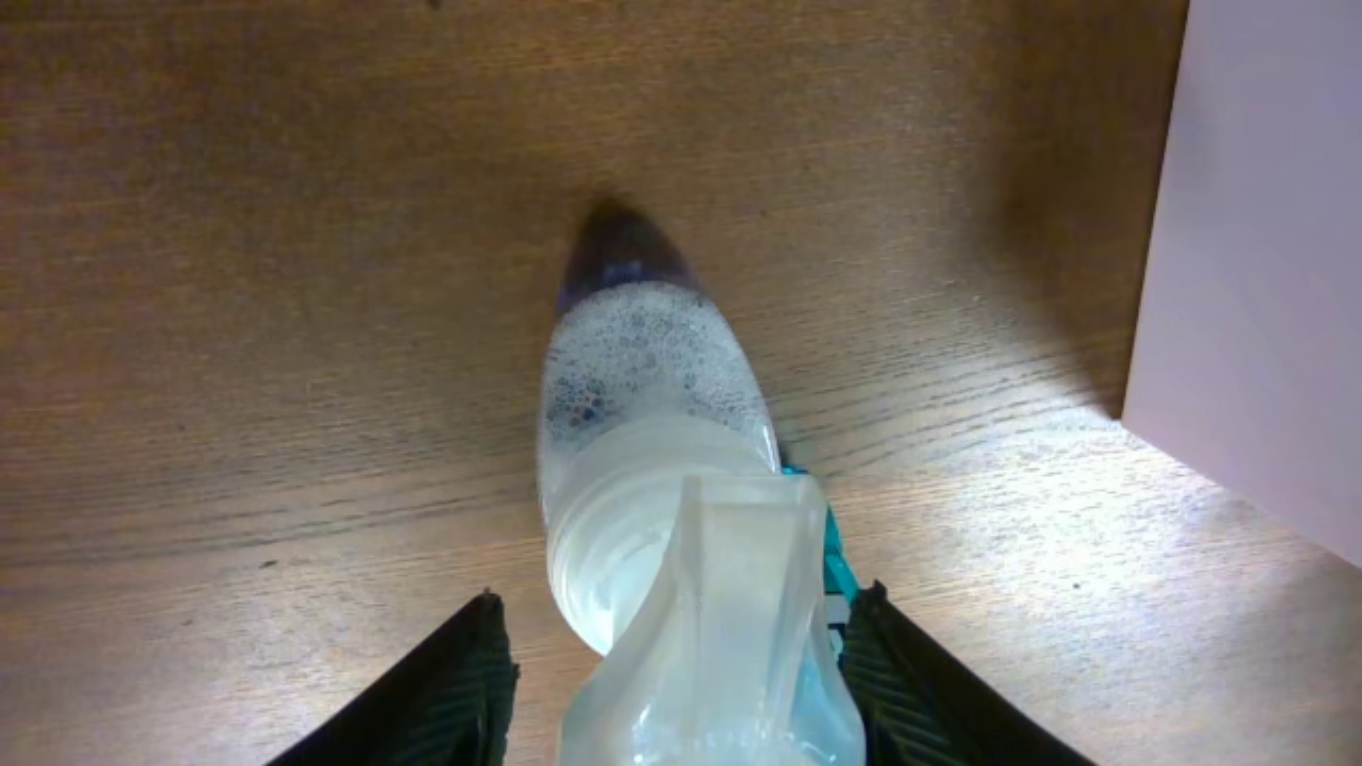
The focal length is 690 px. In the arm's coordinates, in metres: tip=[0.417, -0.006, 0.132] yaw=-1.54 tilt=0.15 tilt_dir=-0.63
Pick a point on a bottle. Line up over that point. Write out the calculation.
Bottle: pixel (739, 533)
Spot straight below the gripper: (676, 629)
Gap right in the picture ≈ 0.007 m
Gap up in the picture ≈ 0.022 m
Picture right, in the arm's axes = (cos(yaw), sin(yaw)) = (cos(-1.54), sin(-1.54)) = (0.031, -1.000)
Picture up, in the arm's axes = (-sin(yaw), cos(yaw)) = (1.000, 0.031)
Move = gap right × picture right + gap up × picture up = 0.007 × (0.031, -1.000) + 0.022 × (1.000, 0.031) = (0.022, -0.006) m
Target = tip + move = (0.417, -0.006) + (0.022, -0.006) = (0.439, -0.012) m
Length of the move = √(0.022² + (-0.006)²) = 0.023 m
Lined up before moving (within 0.02 m)? 0.023 ≥ 0.02, so no
